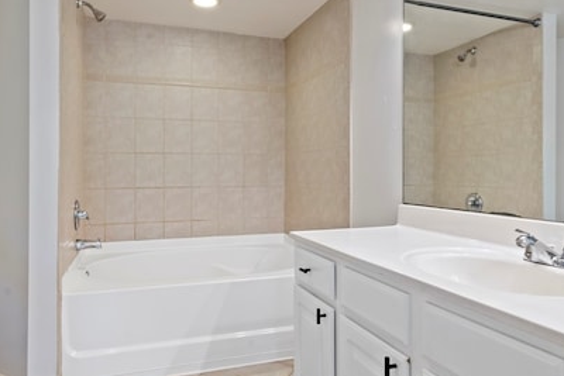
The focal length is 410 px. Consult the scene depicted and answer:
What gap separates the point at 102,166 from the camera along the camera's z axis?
292 cm

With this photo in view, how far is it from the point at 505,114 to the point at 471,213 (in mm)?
389

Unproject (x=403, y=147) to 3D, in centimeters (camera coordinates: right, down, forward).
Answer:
(59, -20, 203)

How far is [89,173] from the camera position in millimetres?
2884

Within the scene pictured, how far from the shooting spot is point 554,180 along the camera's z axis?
4.39ft

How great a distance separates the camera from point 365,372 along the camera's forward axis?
1220mm

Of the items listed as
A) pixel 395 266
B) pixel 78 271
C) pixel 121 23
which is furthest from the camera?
pixel 121 23

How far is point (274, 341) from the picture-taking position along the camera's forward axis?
2.32 meters

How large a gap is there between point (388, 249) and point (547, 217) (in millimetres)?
517

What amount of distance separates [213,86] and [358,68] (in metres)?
1.33

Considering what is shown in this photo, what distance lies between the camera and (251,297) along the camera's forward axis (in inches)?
89.8

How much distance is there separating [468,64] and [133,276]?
236 cm

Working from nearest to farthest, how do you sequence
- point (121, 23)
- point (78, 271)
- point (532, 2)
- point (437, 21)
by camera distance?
point (532, 2) → point (437, 21) → point (78, 271) → point (121, 23)

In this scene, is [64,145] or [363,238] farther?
[64,145]

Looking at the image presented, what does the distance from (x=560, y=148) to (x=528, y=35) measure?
1.37 feet

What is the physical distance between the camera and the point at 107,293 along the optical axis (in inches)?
79.2

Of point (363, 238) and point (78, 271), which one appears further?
point (78, 271)

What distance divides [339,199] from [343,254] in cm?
127

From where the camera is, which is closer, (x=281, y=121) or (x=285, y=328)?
(x=285, y=328)

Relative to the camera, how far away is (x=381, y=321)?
1146mm

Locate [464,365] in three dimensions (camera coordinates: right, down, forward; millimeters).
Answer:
(380, 370, 882)

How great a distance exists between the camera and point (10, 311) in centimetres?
187

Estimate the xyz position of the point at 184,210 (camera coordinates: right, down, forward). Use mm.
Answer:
(-766, 172, 3170)
